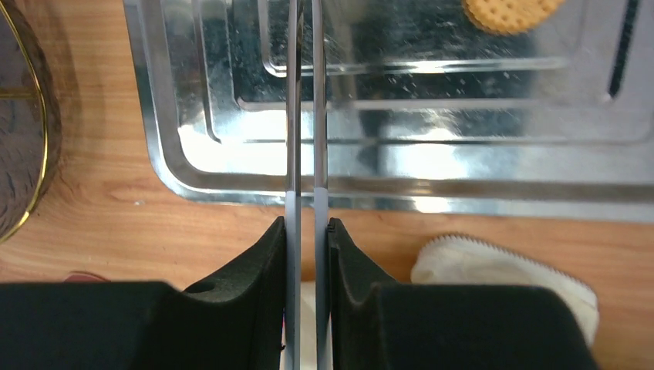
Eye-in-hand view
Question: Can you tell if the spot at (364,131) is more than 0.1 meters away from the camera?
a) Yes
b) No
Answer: a

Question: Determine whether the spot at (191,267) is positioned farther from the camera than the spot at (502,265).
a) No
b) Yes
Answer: b

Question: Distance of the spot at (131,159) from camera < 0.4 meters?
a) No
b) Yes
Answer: b

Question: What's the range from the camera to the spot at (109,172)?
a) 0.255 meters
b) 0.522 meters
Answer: a

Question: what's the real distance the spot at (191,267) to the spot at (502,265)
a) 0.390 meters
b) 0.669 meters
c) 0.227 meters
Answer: c

